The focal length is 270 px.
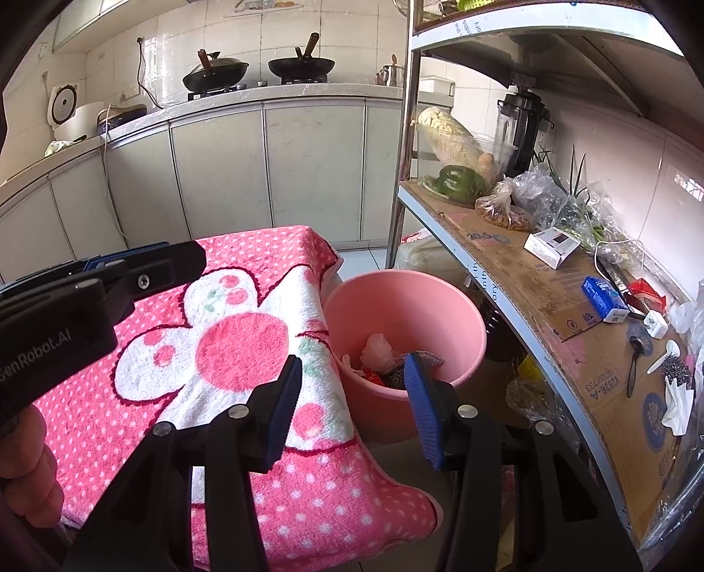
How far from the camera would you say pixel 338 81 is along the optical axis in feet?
3.94

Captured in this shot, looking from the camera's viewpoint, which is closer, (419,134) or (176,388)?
(176,388)

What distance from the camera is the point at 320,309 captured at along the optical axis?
0.31 meters

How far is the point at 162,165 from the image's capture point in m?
0.82

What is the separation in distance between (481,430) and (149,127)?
1262 millimetres

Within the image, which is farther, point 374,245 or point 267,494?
point 374,245

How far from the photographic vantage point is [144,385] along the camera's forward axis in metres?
0.21

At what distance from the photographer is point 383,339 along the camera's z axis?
481mm

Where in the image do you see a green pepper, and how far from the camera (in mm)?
(458, 181), 496 mm

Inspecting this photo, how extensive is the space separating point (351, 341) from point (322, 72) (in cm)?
119.4

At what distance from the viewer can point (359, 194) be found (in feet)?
3.70

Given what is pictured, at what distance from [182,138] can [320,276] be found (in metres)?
0.90

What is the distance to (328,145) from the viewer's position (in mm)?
962

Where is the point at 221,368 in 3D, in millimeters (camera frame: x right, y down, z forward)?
(-133, 79, 243)

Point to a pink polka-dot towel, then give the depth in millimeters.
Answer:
[242,343], 270 millimeters

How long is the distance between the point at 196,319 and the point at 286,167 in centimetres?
87.0

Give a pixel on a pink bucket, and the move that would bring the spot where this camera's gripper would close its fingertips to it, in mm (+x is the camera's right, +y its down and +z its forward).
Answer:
(423, 313), offset (118, 3, 325)

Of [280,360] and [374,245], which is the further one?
[374,245]

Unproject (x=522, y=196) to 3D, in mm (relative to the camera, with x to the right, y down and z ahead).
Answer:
(334, -185, 440)

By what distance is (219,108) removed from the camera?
0.76m
